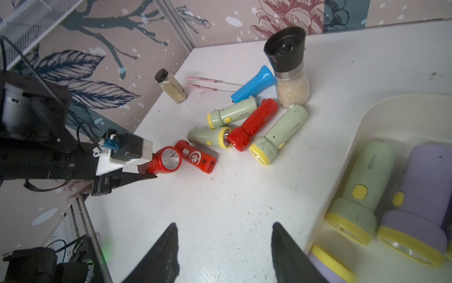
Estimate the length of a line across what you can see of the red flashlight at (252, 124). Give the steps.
Physical size ≈ 12.1 cm
Endpoints: (233, 144), (276, 102)
Apparent size = √((276 - 233)² + (144 - 102)²) = 60 px
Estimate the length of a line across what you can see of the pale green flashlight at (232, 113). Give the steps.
Physical size ≈ 11.8 cm
Endpoints: (208, 122), (257, 104)
Apparent size = √((257 - 208)² + (122 - 104)²) = 52 px
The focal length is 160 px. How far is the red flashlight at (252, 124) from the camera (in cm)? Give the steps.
Depth = focal length × physical size / apparent size = 160 × 12.1 / 60 = 32.3 cm
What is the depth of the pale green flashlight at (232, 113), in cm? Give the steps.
Depth = focal length × physical size / apparent size = 160 × 11.8 / 52 = 36.3 cm
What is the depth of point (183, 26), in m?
0.678
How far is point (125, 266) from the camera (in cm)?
35.2
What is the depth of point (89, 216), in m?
0.501
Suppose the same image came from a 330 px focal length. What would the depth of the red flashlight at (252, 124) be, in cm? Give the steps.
Depth = focal length × physical size / apparent size = 330 × 12.1 / 60 = 66.5 cm
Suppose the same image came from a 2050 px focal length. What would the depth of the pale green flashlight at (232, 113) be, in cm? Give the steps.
Depth = focal length × physical size / apparent size = 2050 × 11.8 / 52 = 465.2 cm
